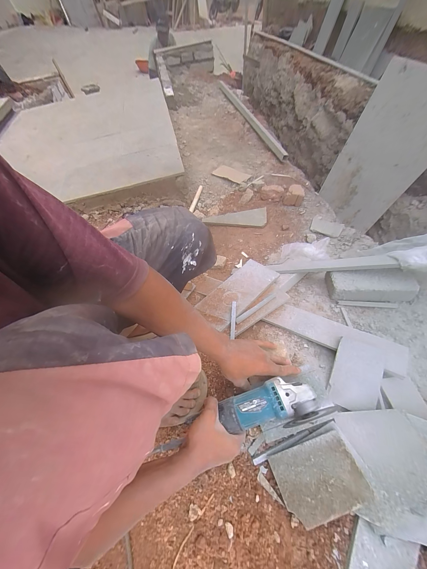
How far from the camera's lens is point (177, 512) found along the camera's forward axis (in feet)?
1.257

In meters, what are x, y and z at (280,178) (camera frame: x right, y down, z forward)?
(0.373, -0.593, 1.106)

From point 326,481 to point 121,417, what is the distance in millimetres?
462

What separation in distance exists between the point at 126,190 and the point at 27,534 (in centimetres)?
108.4

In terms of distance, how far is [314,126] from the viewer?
1704 mm

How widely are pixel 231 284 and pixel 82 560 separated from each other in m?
0.579

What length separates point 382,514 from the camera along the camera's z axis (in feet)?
1.098

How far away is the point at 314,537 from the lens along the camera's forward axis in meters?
0.362

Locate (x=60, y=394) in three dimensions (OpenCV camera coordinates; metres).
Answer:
(-0.076, 0.055, 0.099)

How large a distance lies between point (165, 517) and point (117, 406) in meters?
0.465

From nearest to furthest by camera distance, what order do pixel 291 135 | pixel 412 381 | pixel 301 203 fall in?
pixel 412 381 → pixel 301 203 → pixel 291 135

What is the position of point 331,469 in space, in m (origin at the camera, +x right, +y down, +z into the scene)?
(0.221, 0.348, 0.373)

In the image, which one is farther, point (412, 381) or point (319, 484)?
point (412, 381)

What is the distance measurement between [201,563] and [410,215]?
66.43 inches

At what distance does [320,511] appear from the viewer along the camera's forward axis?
13.69 inches

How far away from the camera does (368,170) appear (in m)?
1.305

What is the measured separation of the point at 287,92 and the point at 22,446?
3009mm

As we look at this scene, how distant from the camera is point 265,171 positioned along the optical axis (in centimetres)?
115.0

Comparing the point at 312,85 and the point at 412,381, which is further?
the point at 312,85

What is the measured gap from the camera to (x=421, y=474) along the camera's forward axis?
34.7 centimetres

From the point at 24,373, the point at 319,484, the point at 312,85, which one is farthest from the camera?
the point at 312,85

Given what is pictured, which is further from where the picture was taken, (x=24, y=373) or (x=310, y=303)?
(x=310, y=303)

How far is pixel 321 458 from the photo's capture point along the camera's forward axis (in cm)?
38.5
